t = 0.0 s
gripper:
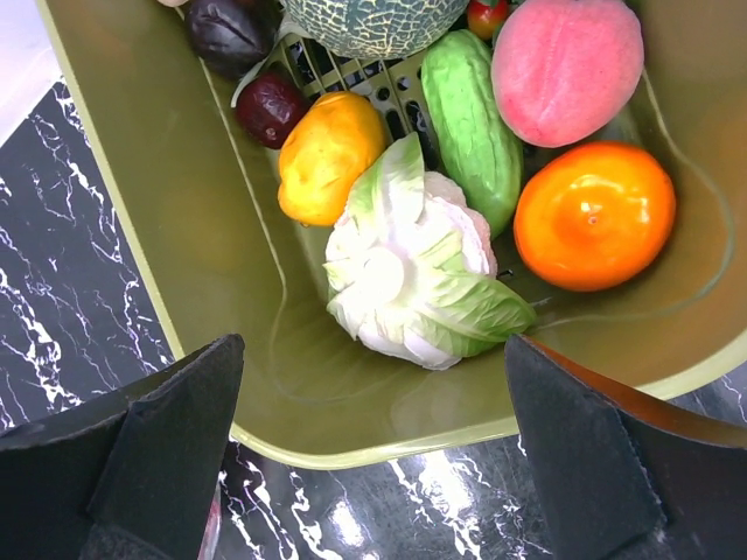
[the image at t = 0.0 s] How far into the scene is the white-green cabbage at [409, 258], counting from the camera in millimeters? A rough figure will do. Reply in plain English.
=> Somewhere near 250 mm.
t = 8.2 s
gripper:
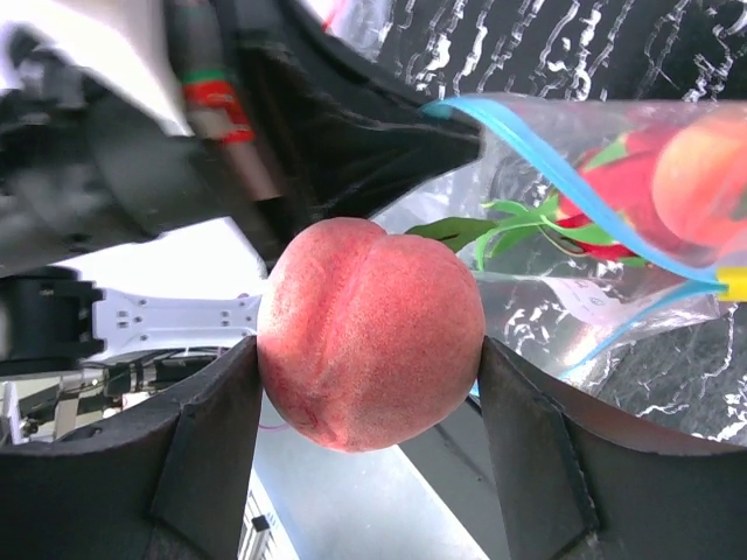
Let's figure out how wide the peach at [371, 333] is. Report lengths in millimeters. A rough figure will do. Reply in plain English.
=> About 65 mm.
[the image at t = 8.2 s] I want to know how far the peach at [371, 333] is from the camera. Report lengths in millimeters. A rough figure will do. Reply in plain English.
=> That's 119 mm.
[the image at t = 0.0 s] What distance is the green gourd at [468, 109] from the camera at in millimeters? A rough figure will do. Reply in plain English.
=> About 264 mm from the camera.
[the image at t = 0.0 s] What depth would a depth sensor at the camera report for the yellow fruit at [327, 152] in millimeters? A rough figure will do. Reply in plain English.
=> Maybe 282 mm.
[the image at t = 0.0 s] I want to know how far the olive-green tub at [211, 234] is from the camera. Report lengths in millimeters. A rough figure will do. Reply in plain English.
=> I'd say 274 mm.
